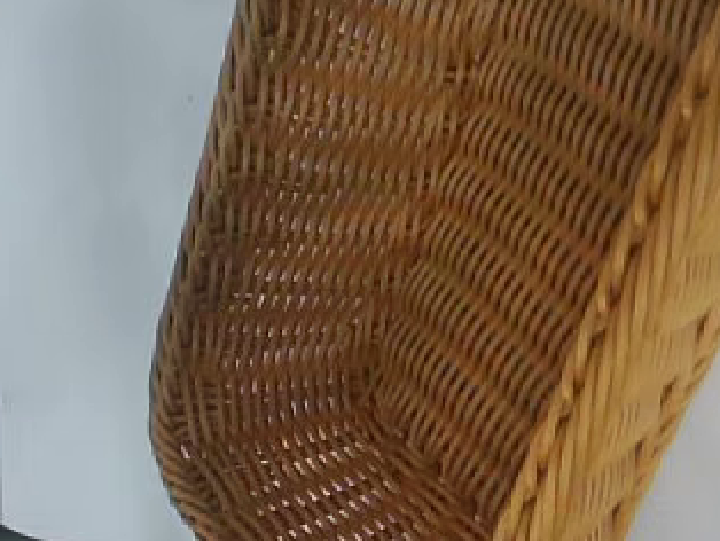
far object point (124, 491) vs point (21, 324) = point (21, 324)
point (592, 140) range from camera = 367 millimeters
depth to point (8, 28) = 777 millimeters
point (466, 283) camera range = 413 millimeters
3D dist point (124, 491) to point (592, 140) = 388 millimeters
